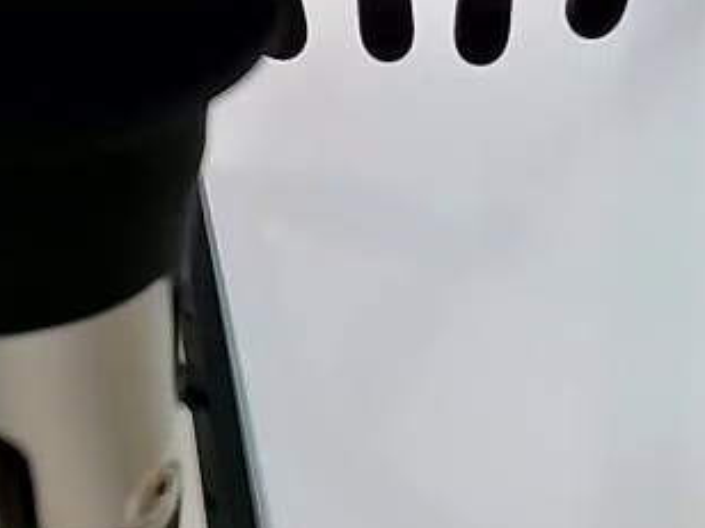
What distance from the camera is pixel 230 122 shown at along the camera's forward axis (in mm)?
714

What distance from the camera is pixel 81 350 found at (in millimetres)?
70

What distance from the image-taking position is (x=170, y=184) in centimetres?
6.4

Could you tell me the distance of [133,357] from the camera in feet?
0.245

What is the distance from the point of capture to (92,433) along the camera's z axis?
3.20 inches

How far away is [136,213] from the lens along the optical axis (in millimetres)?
61

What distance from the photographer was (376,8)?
6.67 inches

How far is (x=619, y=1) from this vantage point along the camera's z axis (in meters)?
0.165
